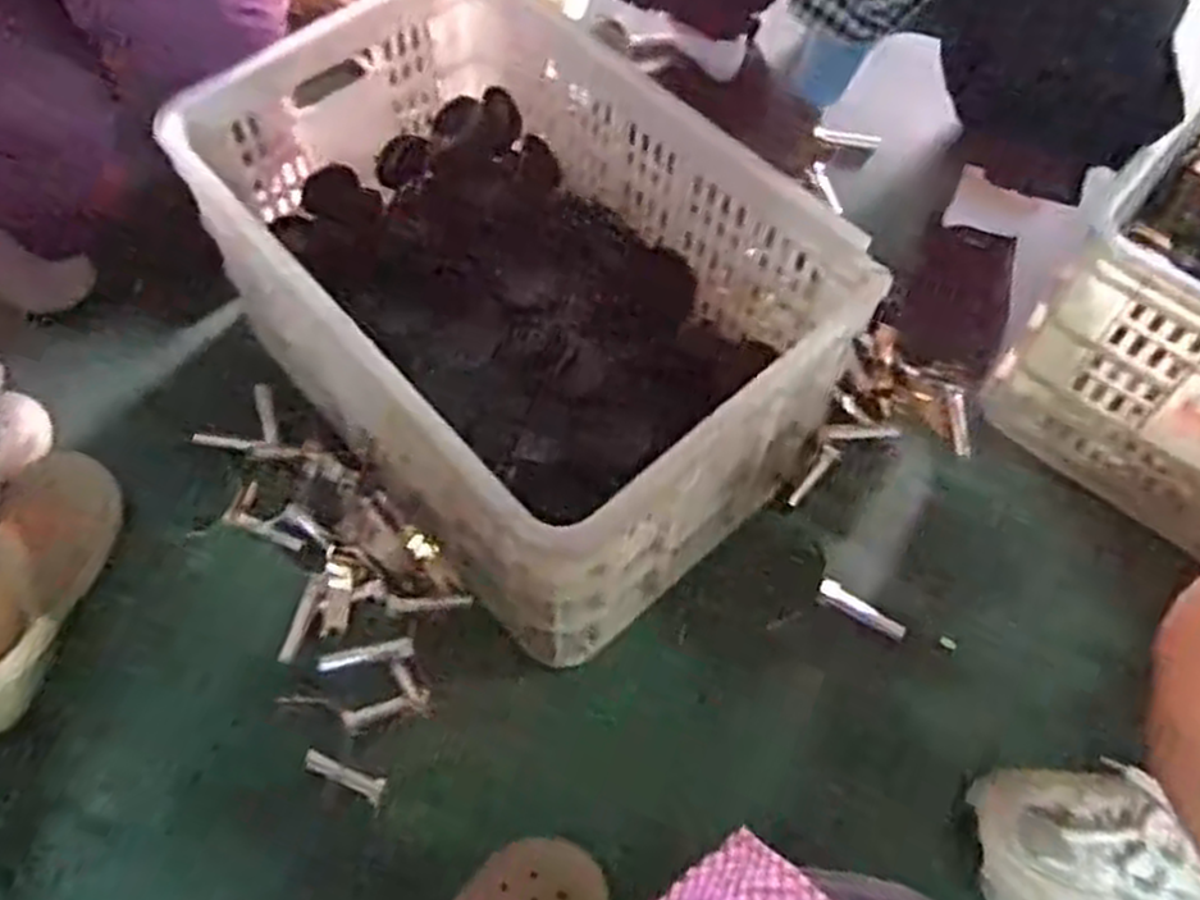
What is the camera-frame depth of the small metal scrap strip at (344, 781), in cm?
79.7
